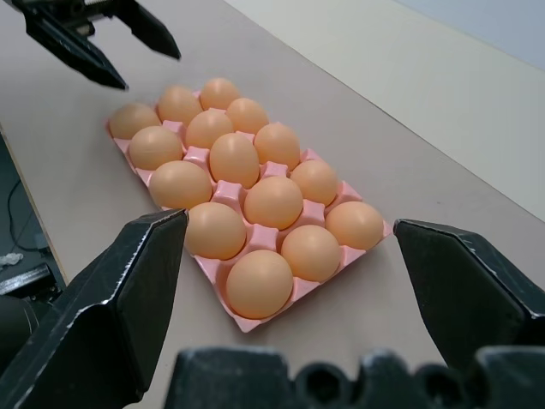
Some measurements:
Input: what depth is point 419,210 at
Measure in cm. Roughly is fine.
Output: about 30 centimeters
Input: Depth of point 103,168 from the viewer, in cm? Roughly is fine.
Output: about 30 centimeters
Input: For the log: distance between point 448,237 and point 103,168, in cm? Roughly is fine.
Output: about 30 centimeters
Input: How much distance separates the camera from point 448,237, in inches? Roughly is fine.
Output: about 3 inches
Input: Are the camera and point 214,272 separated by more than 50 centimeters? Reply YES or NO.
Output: NO
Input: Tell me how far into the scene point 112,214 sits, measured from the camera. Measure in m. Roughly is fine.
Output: about 0.27 meters
